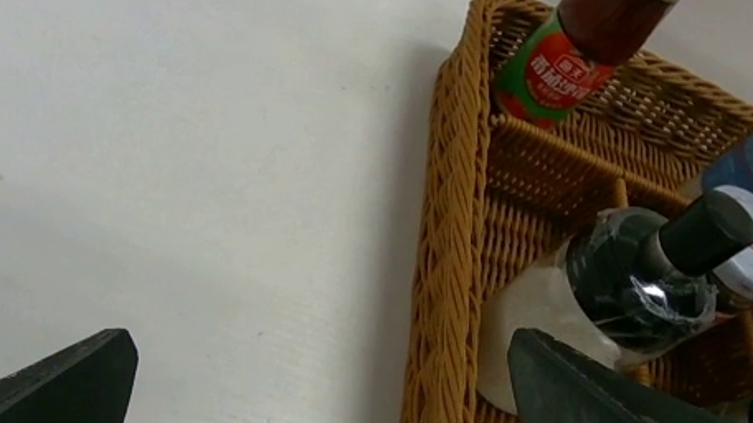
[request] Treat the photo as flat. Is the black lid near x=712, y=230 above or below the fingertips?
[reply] In the photo, the black lid near x=712, y=230 is above the fingertips.
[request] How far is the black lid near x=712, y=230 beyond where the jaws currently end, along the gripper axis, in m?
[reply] Looks like 0.075 meters.
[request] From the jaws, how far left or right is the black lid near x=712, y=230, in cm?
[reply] Close to 13.8 centimeters right.
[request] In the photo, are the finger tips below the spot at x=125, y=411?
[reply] No.
